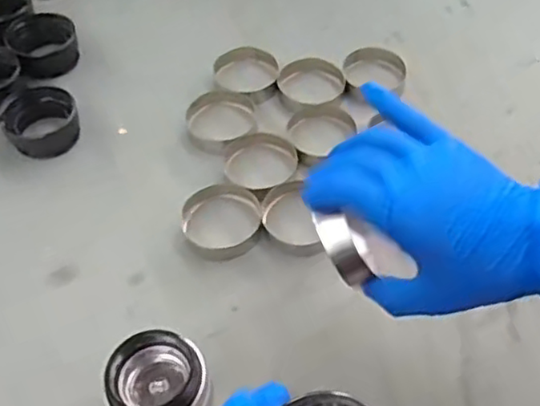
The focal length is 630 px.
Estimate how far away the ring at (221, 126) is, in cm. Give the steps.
Endpoints: (186, 123), (256, 123)
True size ≈ 6.6 cm
Size in the image = 256 - 186 = 70 px
Distance = focal length * true size / size in the image = 630 * 6.6 / 70 = 59.4 cm
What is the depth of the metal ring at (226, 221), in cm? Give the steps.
Endpoints: (181, 221), (261, 221)
True size ≈ 6.6 cm
Size in the image = 261 - 181 = 80 px
Distance = focal length * true size / size in the image = 630 * 6.6 / 80 = 52.0 cm
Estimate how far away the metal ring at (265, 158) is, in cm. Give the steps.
Endpoints: (224, 161), (298, 161)
True size ≈ 6.8 cm
Size in the image = 298 - 224 = 74 px
Distance = focal length * true size / size in the image = 630 * 6.8 / 74 = 57.9 cm
